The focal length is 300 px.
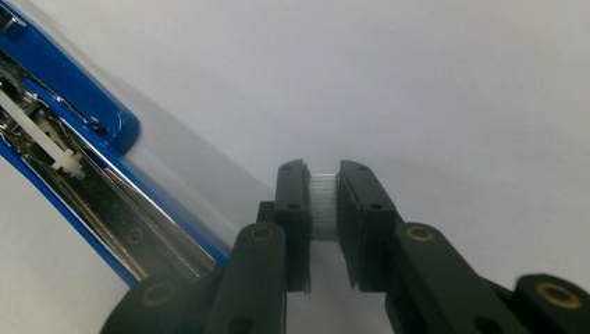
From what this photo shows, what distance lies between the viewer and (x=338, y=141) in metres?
0.130

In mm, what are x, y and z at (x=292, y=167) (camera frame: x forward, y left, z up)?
(95, 0, 0)

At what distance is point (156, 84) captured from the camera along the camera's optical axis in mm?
148

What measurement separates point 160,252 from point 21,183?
10.7cm

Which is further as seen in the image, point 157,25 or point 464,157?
point 157,25

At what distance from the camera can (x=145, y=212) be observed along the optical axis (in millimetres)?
95

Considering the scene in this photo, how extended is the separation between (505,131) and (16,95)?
0.643 feet

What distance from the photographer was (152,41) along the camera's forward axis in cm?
15.4

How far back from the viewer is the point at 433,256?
0.194ft

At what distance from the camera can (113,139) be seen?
0.132 meters

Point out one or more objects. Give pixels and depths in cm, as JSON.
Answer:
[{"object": "stapler", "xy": [70, 160], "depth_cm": 10.6}]

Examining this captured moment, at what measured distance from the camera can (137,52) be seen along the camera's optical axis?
0.154 m

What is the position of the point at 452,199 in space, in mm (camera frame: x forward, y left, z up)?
(119, -63, -13)

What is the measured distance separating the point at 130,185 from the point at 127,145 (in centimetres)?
4.8

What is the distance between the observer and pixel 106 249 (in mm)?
94

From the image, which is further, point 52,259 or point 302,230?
point 52,259

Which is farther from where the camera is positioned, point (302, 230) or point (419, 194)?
point (419, 194)

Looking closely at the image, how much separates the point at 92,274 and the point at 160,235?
0.065 meters
